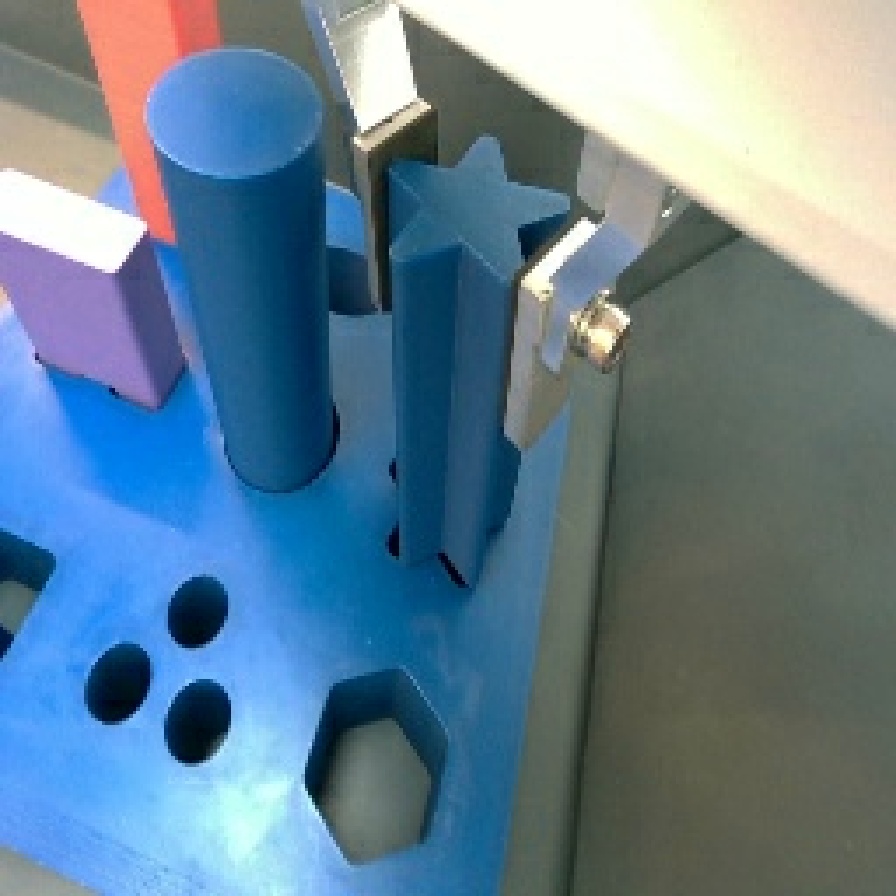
- the round blue cylinder physical width: 35 mm
- the blue board @ [131, 505] or the round blue cylinder in front: the round blue cylinder
